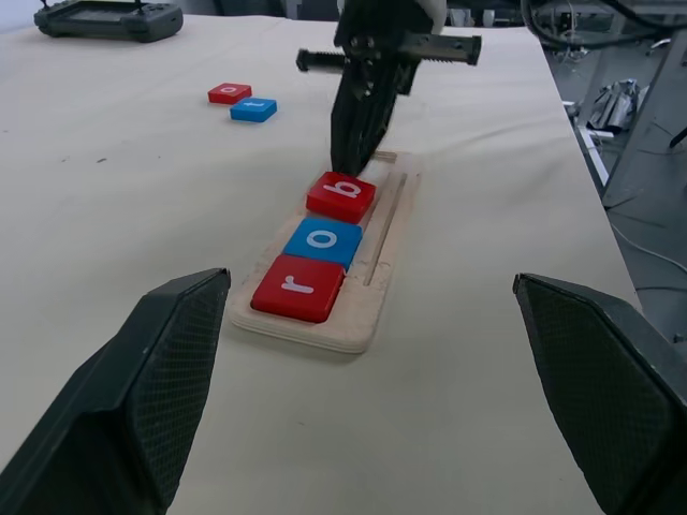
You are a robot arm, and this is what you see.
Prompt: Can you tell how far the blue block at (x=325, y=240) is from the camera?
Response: Seen from the camera, the blue block at (x=325, y=240) lies at a depth of 0.216 metres.

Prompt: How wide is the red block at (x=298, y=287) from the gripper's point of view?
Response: A grasp on the red block at (x=298, y=287) requires a jaw opening of about 0.034 metres.

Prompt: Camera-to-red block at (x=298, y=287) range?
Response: Relative to the camera, the red block at (x=298, y=287) sits at a depth of 0.187 metres.

